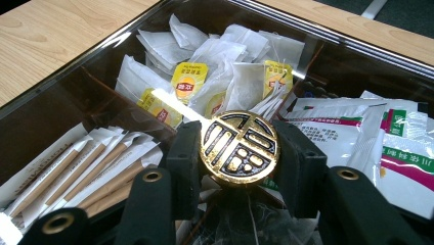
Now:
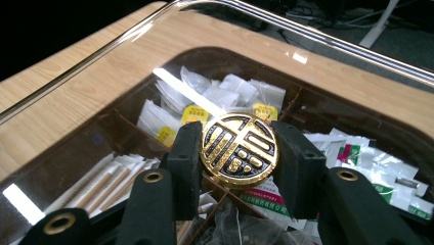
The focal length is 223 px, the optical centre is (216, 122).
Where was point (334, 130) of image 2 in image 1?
[366, 92]
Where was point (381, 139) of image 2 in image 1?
[430, 103]
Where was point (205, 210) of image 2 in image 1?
[205, 199]
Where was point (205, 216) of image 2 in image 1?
[205, 208]
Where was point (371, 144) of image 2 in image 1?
[420, 108]
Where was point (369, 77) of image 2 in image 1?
[397, 32]
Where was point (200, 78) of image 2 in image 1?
[195, 29]
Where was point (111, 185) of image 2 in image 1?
[79, 165]
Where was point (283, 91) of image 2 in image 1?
[301, 44]
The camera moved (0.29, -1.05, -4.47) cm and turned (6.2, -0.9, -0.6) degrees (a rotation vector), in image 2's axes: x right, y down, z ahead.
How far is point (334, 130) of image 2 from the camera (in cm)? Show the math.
Match in image 1: (366, 92)
Lens distortion: small
With the camera's turn undone = (366, 92) rotated by (-6.2, 0.9, 0.6) degrees = (370, 118)
Disparity in x = 370 - 334 = 36 px
Pixels from centre = 370 - 216 = 154 px
Depth = (focal length · move right - pixels from centre · move ahead) / disparity = (223 · 0.29 - 154 · (-4.47)) / 36 = (64.67 - (-688.38)) / 36 = 753.05 / 36 = 20.9 cm
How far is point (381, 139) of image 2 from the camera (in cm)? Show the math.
Match in image 1: (430, 103)
Lens distortion: small
With the camera's turn undone = (430, 103) rotated by (-6.2, 0.9, 0.6) degrees = (436, 129)
Disparity in x = 436 - 381 = 55 px
Pixels from centre = 436 - 216 = 220 px
Depth = (focal length · move right - pixels from centre · move ahead) / disparity = (223 · 0.29 - 220 · (-4.47)) / 55 = (64.67 - (-983.4)) / 55 = 1048.07 / 55 = 19.1 cm
